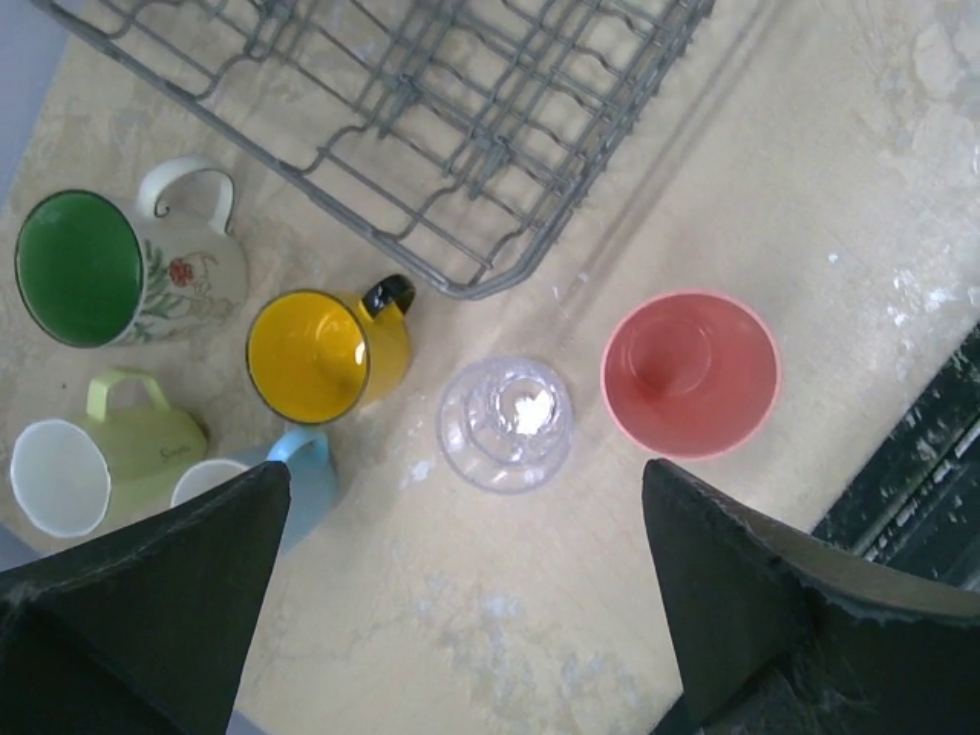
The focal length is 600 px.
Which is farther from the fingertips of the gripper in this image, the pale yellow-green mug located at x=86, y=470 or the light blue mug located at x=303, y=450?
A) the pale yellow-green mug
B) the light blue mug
A) the pale yellow-green mug
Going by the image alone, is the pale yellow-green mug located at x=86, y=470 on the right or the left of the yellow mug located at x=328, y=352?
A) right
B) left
B) left
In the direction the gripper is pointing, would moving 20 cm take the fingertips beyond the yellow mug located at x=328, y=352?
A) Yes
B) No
B) No
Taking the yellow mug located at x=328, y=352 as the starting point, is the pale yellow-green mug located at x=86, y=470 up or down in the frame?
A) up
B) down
B) down
